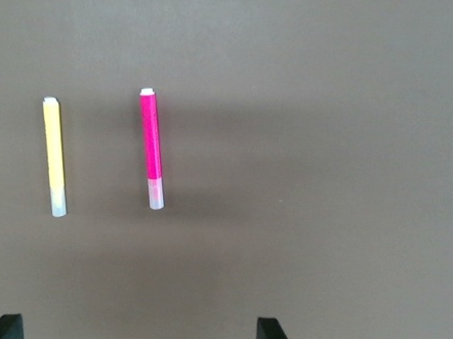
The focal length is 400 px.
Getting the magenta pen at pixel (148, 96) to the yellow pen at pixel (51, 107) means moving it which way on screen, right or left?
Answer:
left
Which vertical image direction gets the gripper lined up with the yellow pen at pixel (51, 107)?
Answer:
up
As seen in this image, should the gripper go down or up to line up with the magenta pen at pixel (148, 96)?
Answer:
up
